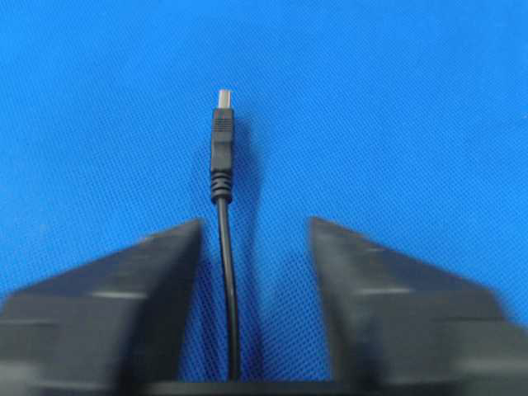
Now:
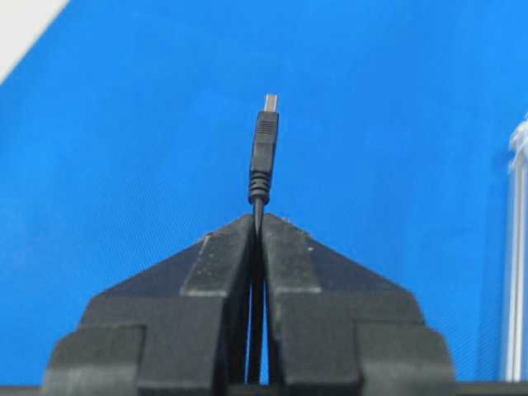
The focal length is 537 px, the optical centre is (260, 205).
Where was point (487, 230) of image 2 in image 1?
out of view
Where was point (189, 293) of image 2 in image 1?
on the gripper
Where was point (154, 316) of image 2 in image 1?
on the gripper
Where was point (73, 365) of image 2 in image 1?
on the gripper
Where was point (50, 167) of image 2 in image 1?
out of view
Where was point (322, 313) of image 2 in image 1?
on the gripper
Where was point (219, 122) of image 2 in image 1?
[196, 15]
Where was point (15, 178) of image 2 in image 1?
out of view
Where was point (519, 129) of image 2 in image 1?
out of view
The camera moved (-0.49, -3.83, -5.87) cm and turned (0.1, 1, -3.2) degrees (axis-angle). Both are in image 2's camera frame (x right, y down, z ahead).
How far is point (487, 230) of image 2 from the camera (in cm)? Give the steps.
Same point in image 1: out of view, so can't triangulate
Estimated depth ≈ 26.8 cm
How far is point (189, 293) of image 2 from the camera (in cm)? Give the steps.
Same point in image 1: it moves with the camera, so can't triangulate
Estimated depth ≈ 9.4 cm
